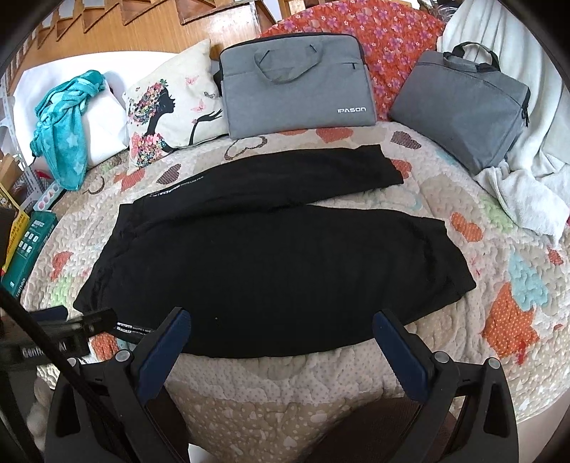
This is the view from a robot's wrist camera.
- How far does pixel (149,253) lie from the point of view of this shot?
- 281 mm.
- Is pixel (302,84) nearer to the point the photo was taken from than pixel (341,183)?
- Nope.
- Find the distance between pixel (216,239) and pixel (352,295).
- 177 mm.
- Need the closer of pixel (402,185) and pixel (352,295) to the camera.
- Pixel (352,295).
